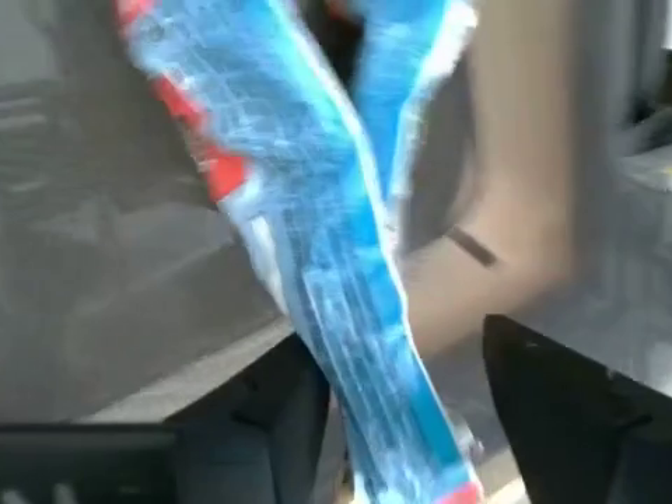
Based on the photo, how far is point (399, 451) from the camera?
8.3 cm

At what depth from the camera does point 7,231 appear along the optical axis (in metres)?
0.123

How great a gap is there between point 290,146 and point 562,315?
0.589ft

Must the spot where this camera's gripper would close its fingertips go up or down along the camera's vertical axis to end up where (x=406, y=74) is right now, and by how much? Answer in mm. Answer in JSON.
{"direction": "up", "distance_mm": 55}

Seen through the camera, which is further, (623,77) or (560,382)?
(623,77)

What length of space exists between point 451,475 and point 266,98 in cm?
7.6

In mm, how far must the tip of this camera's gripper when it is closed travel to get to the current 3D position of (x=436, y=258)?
67

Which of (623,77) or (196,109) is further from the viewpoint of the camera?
(623,77)

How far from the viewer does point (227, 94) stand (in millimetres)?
78

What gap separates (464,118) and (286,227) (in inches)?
3.59

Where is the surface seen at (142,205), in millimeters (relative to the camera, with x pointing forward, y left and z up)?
(131, 54, 13)

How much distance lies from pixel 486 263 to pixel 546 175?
4.0 cm

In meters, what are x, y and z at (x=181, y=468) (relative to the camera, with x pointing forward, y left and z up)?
(0.037, 0.012, -0.017)

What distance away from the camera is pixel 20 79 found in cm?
10.8

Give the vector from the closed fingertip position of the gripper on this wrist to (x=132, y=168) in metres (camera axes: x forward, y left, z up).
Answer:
(0.017, 0.072, 0.041)

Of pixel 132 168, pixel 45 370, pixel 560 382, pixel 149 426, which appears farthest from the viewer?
pixel 45 370

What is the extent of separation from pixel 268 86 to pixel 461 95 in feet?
0.279

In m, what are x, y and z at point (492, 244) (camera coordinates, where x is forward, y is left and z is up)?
(0.175, -0.061, 0.003)

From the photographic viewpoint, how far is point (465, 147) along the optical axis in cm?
15.0

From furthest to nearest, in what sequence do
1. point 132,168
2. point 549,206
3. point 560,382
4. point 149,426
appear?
point 549,206 > point 132,168 > point 560,382 > point 149,426

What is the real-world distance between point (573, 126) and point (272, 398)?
148 mm

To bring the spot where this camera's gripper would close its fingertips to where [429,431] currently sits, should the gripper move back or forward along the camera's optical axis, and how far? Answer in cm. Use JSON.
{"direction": "back", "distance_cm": 2.6}

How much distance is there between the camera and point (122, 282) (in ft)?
0.458

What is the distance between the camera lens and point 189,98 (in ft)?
0.259

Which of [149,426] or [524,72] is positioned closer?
[149,426]

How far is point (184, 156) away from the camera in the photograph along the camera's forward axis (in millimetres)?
127

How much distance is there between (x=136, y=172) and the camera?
0.126 metres
